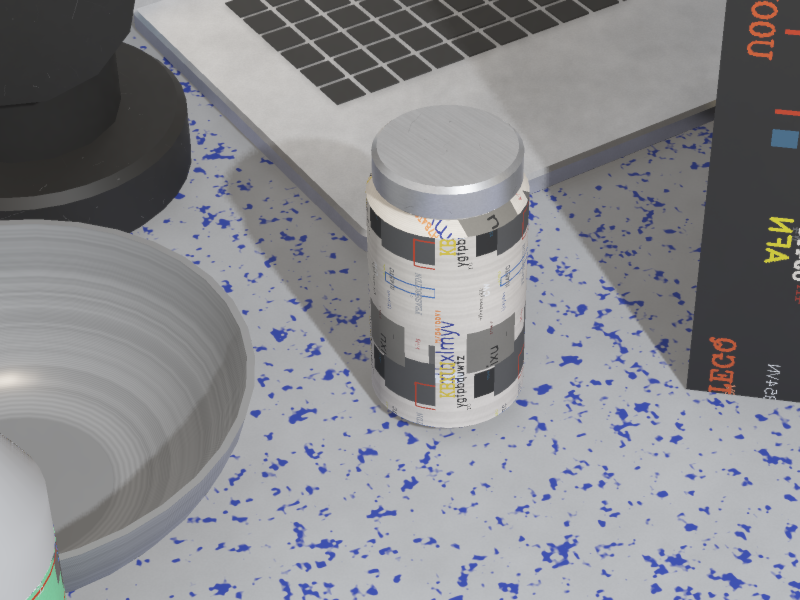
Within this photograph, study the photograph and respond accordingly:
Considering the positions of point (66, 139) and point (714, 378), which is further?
point (66, 139)

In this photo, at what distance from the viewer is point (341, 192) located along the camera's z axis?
898mm

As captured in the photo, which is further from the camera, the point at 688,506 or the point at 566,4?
the point at 566,4

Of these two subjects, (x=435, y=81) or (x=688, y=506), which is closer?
(x=688, y=506)

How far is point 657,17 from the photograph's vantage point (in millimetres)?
1009

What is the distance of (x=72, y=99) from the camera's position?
0.871 m

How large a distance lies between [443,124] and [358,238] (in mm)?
142

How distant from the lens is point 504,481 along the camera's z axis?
77.1cm

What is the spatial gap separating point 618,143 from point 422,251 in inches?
8.76

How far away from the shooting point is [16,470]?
57.6 cm

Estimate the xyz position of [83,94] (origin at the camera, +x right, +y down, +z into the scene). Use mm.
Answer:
(-138, -90, 873)

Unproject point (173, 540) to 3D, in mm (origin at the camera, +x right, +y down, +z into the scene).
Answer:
(-85, 90, 750)

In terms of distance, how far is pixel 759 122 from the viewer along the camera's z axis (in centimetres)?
72.3

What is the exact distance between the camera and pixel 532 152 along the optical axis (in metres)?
0.920

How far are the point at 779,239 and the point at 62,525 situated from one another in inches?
11.43

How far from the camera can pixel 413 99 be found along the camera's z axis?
955mm

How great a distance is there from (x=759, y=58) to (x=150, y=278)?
0.255 metres
